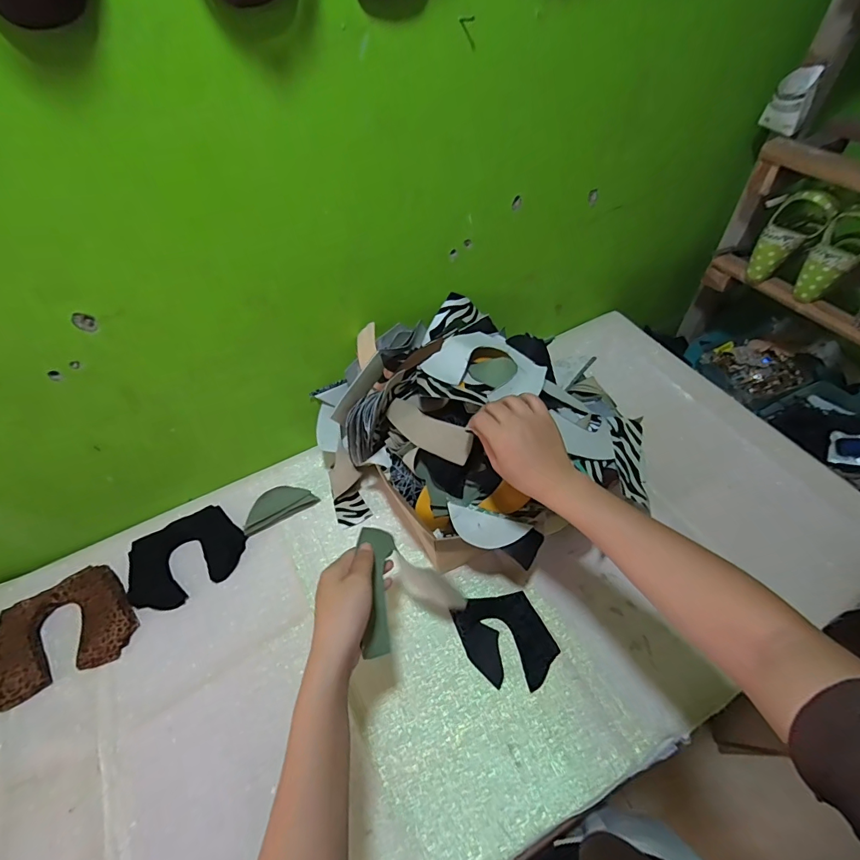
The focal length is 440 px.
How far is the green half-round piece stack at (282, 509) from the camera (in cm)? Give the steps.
Edges: (243, 532), (316, 496)
Actual size ≈ 12.9 cm
Size in the image = sqrt((316 - 243)^2 + (532 - 496)^2) = 81 px
Distance from the camera = focal length * actual size / size in the image = 440 * 12.9 / 81 = 70.1 cm
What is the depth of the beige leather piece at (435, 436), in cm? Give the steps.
Edges: (389, 406), (468, 456)
Actual size ≈ 12.3 cm
Size in the image = sqrt((468 - 389)^2 + (456 - 406)^2) = 93 px
Distance from the camera = focal length * actual size / size in the image = 440 * 12.3 / 93 = 58.2 cm
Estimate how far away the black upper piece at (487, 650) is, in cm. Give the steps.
Edges: (475, 598), (535, 692)
Actual size ≈ 14.4 cm
Size in the image = sqrt((535 - 475)^2 + (692 - 598)^2) = 112 px
Distance from the camera = focal length * actual size / size in the image = 440 * 14.4 / 112 = 56.6 cm
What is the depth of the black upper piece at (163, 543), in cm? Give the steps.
Edges: (127, 592), (244, 533)
Actual size ≈ 19.6 cm
Size in the image = sqrt((244 - 127)^2 + (592 - 533)^2) = 131 px
Distance from the camera = focal length * actual size / size in the image = 440 * 19.6 / 131 = 65.8 cm
